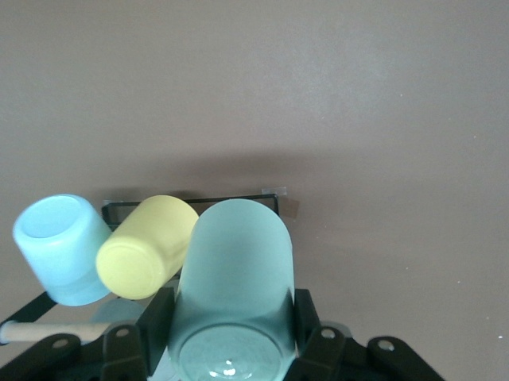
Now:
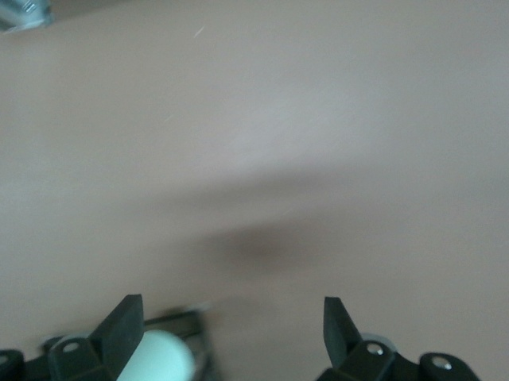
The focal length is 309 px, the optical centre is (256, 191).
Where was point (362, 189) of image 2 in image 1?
[488, 82]
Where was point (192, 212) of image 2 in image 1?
[288, 81]
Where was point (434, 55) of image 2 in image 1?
out of view
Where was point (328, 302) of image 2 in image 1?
on the gripper
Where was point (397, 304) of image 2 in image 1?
[489, 219]
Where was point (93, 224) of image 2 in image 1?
[173, 80]
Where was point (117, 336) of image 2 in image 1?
on the gripper
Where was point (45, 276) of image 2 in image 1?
[111, 134]
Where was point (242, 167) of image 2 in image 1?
[357, 36]
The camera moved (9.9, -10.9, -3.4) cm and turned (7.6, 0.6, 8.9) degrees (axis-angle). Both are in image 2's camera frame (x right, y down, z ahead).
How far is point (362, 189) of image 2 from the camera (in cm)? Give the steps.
Same point in image 1: (488, 82)
Lens distortion: small
Without the rotation = (488, 82) rotated by (-7.6, -0.6, -8.9) degrees = (458, 95)
Shift in x = 458 - 362 = 96 px
Pixels from centre = 458 - 256 = 202 px
Depth = (focal length × move right - pixels from centre × move ahead) / shift = (309 × 9.9 - 202 × (-3.4)) / 96 = (3059.1 - (-686.8)) / 96 = 3745.9 / 96 = 39.0 cm
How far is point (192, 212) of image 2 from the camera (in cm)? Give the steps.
Same point in image 1: (288, 81)
Lens distortion: small
Without the rotation = (288, 81) rotated by (-7.6, -0.6, -8.9) degrees = (270, 122)
Shift in y = 122 - 212 = -90 px
Pixels from centre = 122 - 191 = -69 px
Depth = (focal length × move down - pixels from centre × move ahead) / shift = (309 × (-10.9) - (-69) × (-3.4)) / (-90) = (-3368.1 - 234.6) / (-90) = -3602.7 / (-90) = 40.0 cm
